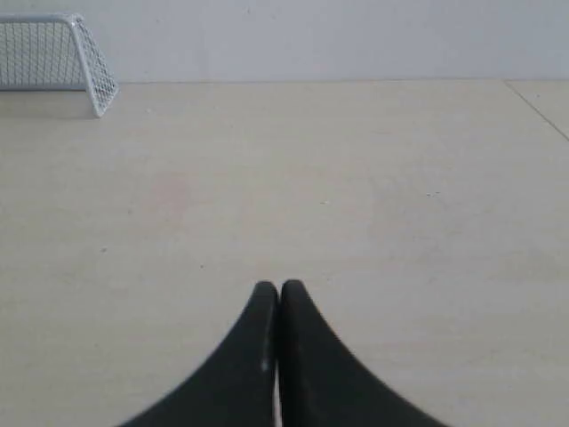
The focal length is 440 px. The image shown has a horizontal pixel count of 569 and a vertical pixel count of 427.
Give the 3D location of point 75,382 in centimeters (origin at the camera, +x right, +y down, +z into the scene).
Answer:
(-13.2, 11.8, 28.0)

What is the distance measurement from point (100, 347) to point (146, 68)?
0.469m

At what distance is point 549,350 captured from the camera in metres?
0.300

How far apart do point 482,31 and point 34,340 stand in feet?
2.153

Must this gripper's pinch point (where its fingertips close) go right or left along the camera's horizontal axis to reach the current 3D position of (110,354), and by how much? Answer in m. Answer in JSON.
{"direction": "left", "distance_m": 0.115}

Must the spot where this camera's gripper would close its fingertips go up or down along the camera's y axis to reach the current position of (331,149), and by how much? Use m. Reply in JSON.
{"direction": "up", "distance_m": 0.086}

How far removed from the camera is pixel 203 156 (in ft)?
1.638

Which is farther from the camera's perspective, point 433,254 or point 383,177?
point 383,177

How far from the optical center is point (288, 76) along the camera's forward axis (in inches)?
26.47

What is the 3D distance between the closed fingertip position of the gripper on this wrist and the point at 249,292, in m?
0.225

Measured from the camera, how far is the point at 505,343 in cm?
30.4

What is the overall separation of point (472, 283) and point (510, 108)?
35.5 cm

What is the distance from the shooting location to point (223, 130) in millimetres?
550

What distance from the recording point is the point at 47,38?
23.28 inches

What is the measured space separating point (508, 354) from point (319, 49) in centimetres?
48.4

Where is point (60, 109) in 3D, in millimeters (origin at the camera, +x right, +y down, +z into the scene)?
(-298, -115, 592)

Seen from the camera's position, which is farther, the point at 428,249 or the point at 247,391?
the point at 428,249

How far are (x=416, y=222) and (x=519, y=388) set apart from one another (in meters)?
0.163

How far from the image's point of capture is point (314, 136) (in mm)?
537

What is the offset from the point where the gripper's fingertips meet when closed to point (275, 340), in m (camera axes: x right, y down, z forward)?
(-0.001, -0.002, -0.030)

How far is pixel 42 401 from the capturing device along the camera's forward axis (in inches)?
10.60

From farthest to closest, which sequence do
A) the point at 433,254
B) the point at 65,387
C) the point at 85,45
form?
the point at 85,45, the point at 433,254, the point at 65,387

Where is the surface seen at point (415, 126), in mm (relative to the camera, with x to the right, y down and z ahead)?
(168, -88, 559)

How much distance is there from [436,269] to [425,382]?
0.337 ft

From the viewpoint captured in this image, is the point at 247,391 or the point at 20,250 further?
the point at 20,250

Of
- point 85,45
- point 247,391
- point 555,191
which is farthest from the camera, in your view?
point 85,45

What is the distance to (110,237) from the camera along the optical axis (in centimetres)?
38.9
